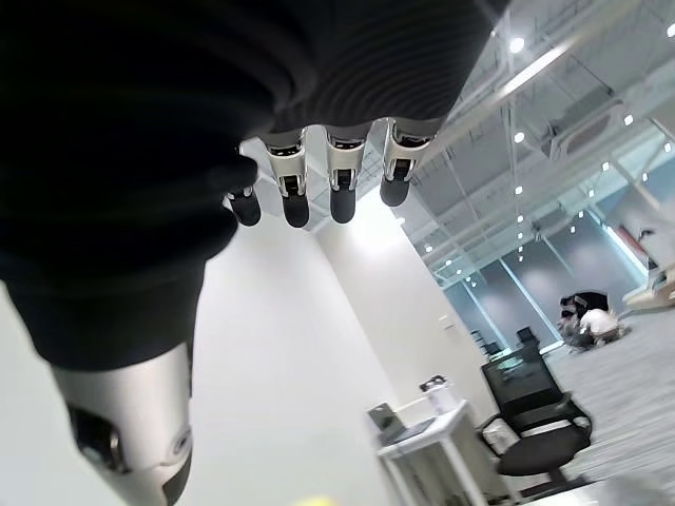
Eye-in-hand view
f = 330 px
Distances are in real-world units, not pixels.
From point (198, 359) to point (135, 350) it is 137.7cm.
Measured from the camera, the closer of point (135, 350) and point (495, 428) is point (135, 350).
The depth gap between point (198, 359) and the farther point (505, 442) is 63.6cm.
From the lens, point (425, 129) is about 10.4cm away.
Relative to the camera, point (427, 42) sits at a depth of 6.5cm.
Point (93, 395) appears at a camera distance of 6.1cm.
